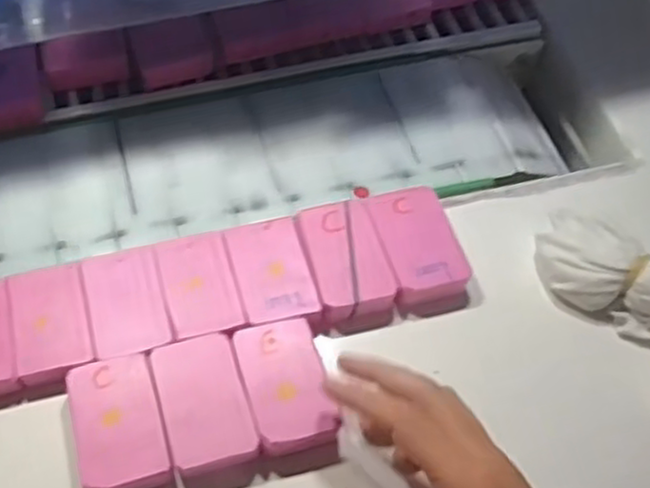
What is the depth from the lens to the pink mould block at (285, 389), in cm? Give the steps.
Opposite edges: (270, 323), (307, 451)
Physical span parallel to the image plane ≈ 7.4 cm
Span in pixels = √((307 - 270)² + (451 - 323)²) = 133 px
Focal length ≈ 720 px
Distance from the camera = focal length · physical span / span in pixels = 720 · 7.4 / 133 = 40.1 cm
